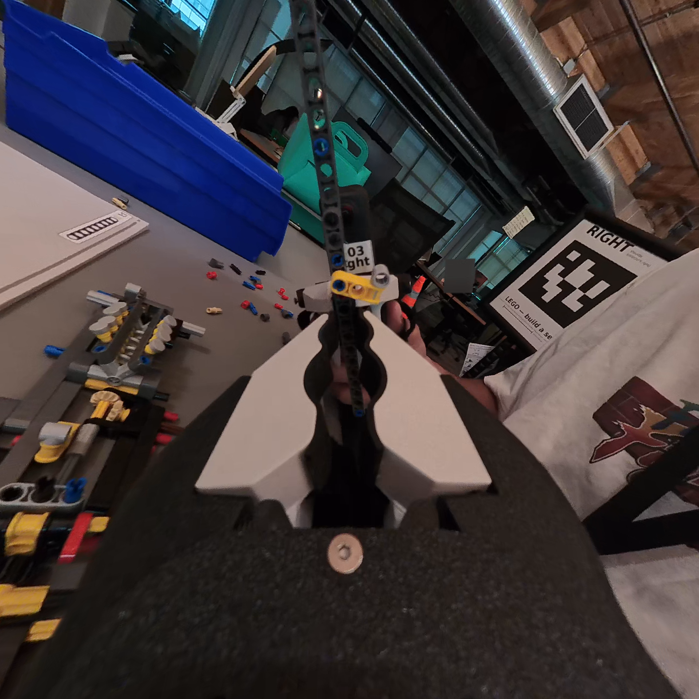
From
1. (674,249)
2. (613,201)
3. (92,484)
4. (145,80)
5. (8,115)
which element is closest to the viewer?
(92,484)

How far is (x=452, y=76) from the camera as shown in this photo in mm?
4071

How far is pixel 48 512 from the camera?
0.335 feet

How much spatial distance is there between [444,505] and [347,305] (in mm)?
92

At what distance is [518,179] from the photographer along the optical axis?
4.819 metres

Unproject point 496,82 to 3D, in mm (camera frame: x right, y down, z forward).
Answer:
(1874, -3404, 3733)

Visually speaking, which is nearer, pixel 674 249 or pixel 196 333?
pixel 196 333

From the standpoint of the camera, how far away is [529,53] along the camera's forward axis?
8.838ft

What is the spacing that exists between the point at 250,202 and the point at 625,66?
4.663 metres

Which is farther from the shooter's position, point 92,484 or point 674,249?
point 674,249

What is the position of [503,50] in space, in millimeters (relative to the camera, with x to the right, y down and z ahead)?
(1453, -2818, 2763)

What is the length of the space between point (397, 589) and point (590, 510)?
10.99 inches

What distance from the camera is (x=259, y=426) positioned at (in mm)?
78

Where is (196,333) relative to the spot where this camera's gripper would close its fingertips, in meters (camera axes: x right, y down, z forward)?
(-0.117, 0.002, 0.071)

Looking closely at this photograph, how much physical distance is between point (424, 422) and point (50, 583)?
14.6cm

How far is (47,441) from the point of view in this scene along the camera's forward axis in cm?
11.9

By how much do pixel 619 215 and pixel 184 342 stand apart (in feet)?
16.853

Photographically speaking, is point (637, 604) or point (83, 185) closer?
point (637, 604)

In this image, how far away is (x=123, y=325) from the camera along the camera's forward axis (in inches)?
6.63

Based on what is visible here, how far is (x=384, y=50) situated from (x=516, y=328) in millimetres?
5971

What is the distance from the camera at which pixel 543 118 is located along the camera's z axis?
313.5cm

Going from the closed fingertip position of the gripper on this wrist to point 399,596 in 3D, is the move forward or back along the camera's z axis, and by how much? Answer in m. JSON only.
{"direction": "back", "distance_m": 0.108}

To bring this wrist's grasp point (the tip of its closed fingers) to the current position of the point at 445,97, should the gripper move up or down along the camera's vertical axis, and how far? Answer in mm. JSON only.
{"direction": "up", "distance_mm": 3812}

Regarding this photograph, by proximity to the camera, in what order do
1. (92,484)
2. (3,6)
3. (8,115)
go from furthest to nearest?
1. (8,115)
2. (3,6)
3. (92,484)

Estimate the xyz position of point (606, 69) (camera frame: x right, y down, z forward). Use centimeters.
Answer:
(271.9, -296.6, 310.5)

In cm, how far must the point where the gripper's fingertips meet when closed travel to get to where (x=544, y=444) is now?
24.5

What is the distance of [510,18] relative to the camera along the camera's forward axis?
254.1 cm
